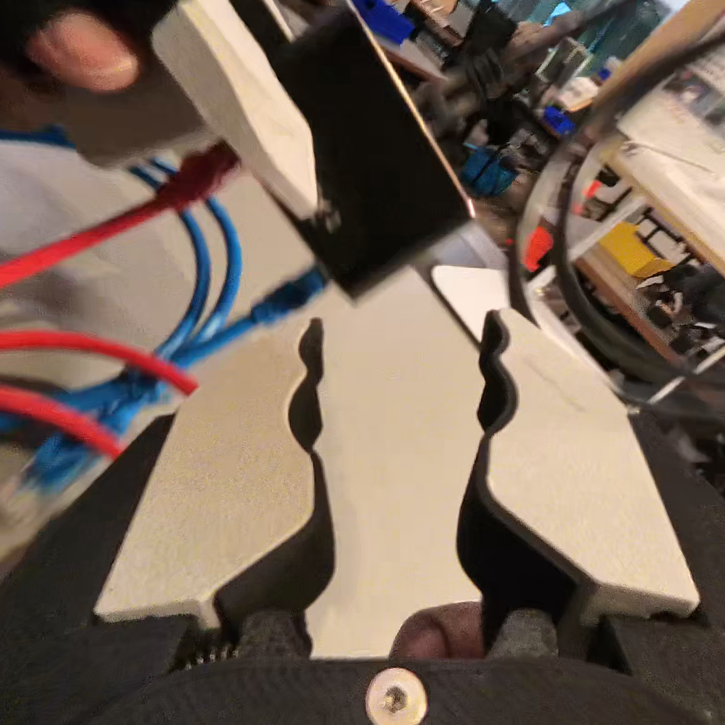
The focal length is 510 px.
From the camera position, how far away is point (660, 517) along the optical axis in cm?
7.0

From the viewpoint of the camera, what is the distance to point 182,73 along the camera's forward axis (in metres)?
0.13

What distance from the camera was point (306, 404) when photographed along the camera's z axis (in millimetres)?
106

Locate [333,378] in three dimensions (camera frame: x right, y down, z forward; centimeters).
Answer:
(-1.4, 0.7, 27.0)

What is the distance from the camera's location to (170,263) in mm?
260

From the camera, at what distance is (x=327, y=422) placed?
0.809 feet

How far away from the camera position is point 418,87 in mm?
2606

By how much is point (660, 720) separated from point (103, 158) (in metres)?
0.17

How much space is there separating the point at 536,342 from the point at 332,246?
75 mm

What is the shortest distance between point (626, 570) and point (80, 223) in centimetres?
26.2

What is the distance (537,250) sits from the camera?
2591 millimetres

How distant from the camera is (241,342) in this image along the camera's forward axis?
0.25 metres

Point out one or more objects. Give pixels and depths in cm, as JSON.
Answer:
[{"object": "loose blue plug", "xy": [20, 486], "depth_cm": 15.8}, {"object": "switch", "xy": [378, 167], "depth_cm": 14.8}, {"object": "red plug", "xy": [202, 173], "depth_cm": 16.5}]

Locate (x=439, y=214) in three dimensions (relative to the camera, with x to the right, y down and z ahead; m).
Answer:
(0.024, -0.045, 0.150)
